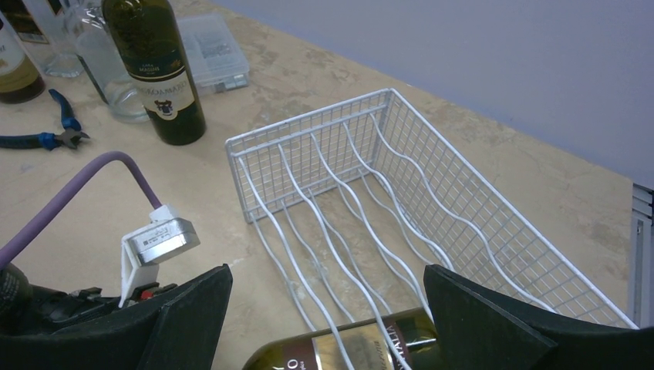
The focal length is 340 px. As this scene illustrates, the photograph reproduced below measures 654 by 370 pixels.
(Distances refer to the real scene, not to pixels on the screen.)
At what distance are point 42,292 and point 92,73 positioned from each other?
33.8 centimetres

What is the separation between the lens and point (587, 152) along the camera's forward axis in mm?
562

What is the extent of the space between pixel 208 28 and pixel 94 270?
480mm

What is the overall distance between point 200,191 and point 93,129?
0.716 feet

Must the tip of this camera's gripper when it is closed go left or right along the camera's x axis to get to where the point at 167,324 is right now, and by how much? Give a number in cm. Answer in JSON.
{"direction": "left", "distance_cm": 4.1}

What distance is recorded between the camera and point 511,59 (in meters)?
0.536

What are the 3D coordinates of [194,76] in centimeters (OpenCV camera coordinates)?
(-23.1, -18.8, 55.6)

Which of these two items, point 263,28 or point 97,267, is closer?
point 97,267

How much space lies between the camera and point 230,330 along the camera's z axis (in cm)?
35.7

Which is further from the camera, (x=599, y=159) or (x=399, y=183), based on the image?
(x=599, y=159)

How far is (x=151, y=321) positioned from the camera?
3.16 inches

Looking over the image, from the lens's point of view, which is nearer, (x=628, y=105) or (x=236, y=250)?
(x=236, y=250)

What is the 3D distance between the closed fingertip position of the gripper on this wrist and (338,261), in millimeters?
266

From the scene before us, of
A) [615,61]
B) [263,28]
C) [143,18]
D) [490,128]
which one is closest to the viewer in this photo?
[143,18]

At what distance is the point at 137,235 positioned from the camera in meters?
0.259

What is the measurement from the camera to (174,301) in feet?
0.306

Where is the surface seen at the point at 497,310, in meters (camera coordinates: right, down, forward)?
(0.042, 0.031, 0.085)

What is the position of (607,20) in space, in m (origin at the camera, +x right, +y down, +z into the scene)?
(0.367, -0.226, 0.443)

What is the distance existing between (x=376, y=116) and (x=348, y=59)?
331 mm

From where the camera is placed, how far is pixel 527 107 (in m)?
0.569

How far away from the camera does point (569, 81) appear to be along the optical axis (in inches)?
20.13

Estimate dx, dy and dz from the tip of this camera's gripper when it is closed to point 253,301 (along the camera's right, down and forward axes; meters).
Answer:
(-0.088, 0.091, 0.232)

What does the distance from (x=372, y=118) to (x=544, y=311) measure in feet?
1.095

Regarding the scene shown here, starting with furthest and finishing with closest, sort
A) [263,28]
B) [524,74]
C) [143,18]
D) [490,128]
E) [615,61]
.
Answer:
[263,28]
[490,128]
[524,74]
[615,61]
[143,18]

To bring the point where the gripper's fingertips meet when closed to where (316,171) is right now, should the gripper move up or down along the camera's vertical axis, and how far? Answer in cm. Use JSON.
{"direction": "up", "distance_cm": 6.2}

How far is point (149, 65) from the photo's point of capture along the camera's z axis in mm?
399

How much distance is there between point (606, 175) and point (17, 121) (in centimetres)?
94.5
